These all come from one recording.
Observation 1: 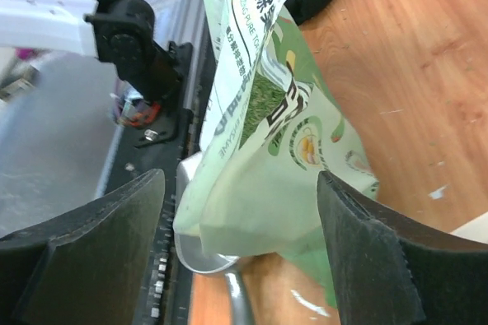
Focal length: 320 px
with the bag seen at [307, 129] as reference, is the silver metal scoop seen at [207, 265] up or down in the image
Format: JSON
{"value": "down"}
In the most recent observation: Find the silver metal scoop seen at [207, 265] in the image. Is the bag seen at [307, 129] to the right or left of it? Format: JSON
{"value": "right"}
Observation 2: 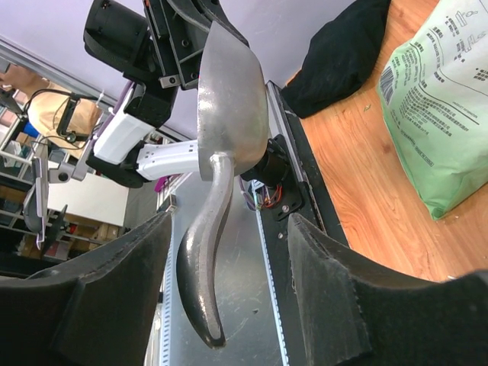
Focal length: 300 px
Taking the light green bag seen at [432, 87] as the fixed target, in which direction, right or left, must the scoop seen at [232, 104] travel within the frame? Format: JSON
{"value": "right"}
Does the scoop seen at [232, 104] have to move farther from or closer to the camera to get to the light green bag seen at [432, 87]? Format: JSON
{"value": "farther"}
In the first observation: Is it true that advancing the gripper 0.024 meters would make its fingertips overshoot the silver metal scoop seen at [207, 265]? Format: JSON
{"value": true}
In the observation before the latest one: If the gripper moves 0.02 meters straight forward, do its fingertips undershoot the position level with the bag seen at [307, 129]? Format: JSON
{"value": true}
